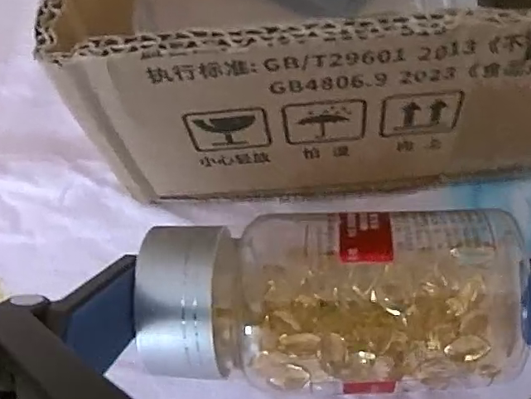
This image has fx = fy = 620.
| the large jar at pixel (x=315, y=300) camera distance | 13cm. |
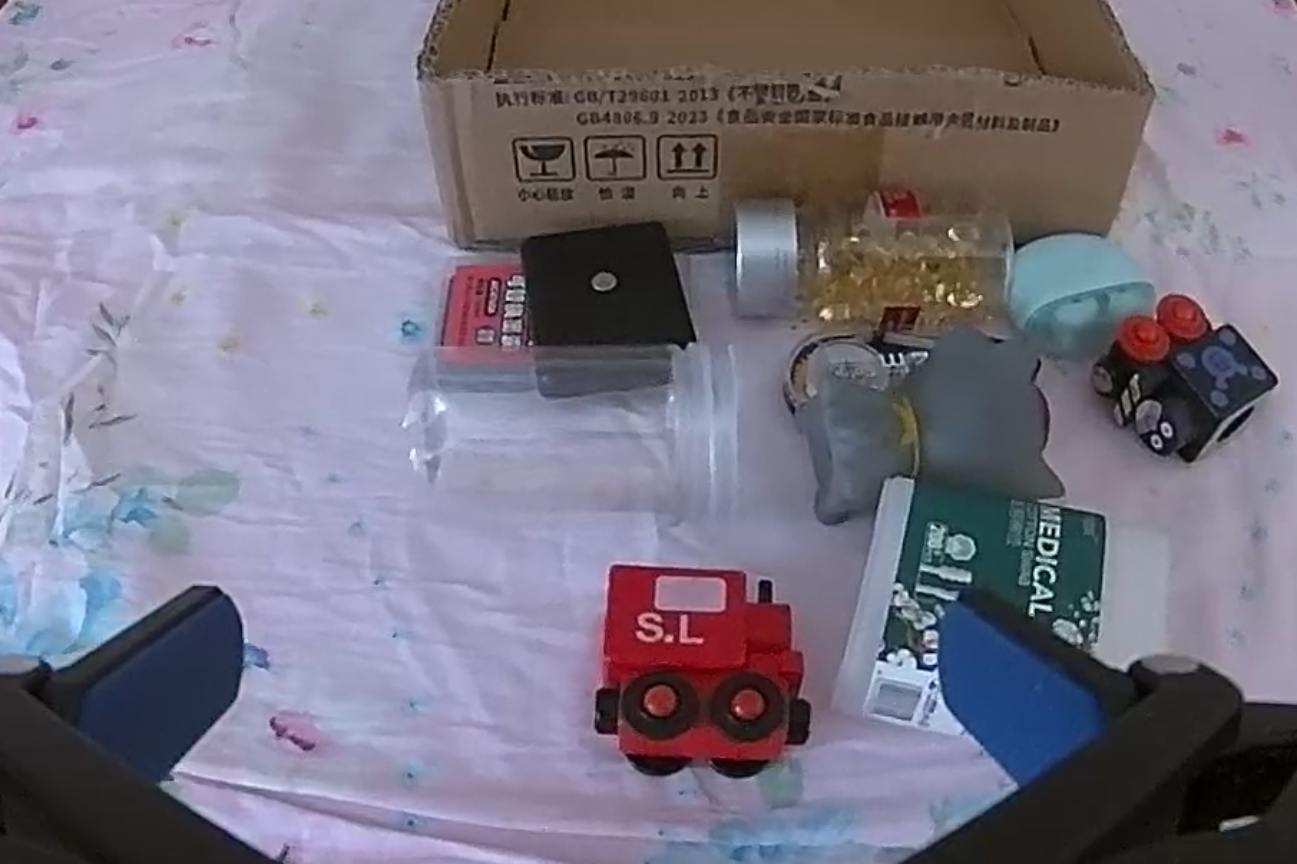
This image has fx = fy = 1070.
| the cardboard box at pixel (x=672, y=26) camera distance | 47cm. |
